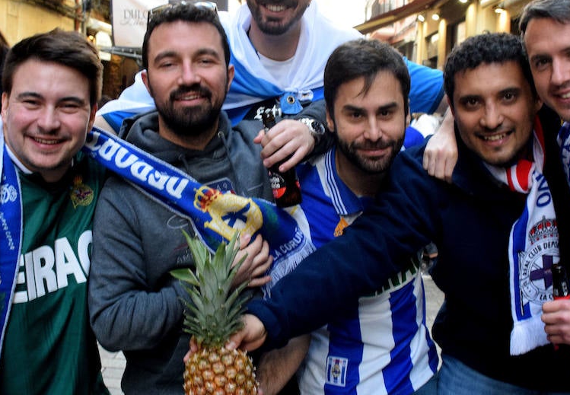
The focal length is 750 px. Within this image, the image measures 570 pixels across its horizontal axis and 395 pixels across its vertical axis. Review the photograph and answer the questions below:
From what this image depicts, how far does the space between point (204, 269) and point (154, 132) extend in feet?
2.18

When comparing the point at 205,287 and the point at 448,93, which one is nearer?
the point at 205,287

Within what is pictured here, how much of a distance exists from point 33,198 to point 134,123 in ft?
1.53

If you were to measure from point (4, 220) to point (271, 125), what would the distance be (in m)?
1.10

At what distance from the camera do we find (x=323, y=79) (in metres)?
3.15

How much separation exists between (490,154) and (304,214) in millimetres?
679

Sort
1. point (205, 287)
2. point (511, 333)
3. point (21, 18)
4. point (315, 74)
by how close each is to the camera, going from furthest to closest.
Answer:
point (21, 18), point (315, 74), point (511, 333), point (205, 287)

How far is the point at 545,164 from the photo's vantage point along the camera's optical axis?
255 cm

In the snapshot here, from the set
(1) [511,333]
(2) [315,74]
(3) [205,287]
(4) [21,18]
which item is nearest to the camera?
(3) [205,287]

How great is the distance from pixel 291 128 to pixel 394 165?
41 cm

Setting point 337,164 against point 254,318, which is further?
point 337,164

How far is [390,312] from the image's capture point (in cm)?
265

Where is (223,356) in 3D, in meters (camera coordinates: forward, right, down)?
(2.10, -0.17, 0.44)

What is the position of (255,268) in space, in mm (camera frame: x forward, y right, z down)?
(2320, -91, 219)

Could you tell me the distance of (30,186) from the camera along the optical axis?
7.66ft

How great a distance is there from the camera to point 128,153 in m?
2.34

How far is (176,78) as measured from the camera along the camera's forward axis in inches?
95.9

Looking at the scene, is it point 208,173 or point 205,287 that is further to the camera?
point 208,173

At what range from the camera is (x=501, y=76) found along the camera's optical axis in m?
2.53

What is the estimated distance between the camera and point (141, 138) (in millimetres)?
2515

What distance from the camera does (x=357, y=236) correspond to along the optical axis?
250 cm

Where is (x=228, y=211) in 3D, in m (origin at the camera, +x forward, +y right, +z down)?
(2.31, -0.17, 0.04)

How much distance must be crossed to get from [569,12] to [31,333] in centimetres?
194
